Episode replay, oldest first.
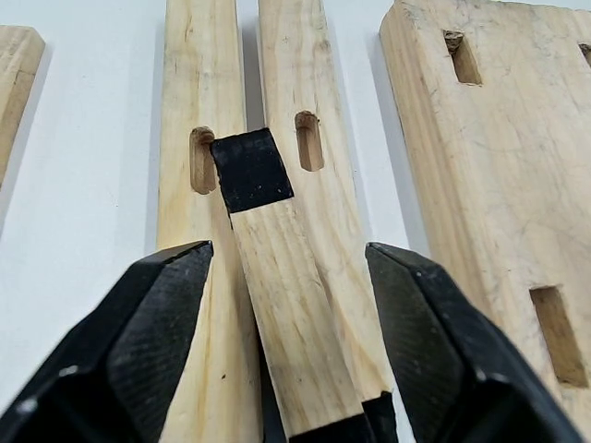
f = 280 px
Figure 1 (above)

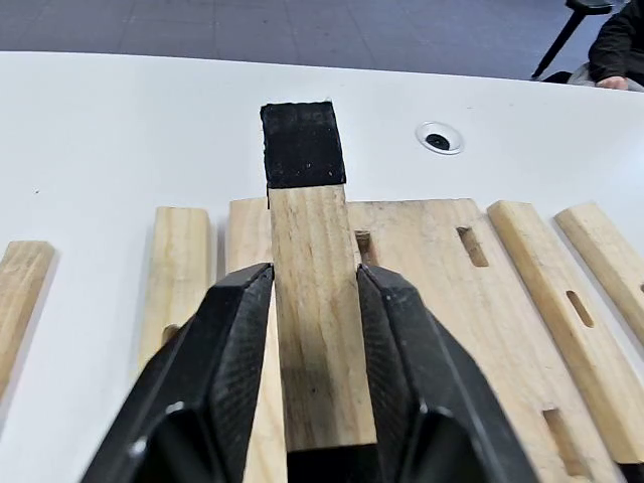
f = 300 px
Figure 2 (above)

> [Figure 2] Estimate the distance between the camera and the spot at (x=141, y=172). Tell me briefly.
Depth: 264 millimetres.
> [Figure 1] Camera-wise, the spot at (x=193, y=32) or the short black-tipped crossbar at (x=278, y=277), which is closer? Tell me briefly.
The closer one is the short black-tipped crossbar at (x=278, y=277).
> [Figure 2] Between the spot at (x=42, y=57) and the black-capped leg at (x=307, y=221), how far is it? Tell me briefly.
Roughly 422 millimetres.
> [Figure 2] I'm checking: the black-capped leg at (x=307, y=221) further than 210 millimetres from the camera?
No.
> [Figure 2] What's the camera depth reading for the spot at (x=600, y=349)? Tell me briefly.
218 millimetres or so.
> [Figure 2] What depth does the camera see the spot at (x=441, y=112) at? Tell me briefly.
Its depth is about 385 millimetres.
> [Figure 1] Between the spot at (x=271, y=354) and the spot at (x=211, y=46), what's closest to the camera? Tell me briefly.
The spot at (x=271, y=354), by the look of it.
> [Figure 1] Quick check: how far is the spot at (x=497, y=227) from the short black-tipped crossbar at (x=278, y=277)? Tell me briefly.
About 92 millimetres apart.
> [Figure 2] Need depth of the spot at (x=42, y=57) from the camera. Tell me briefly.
Maybe 322 millimetres.
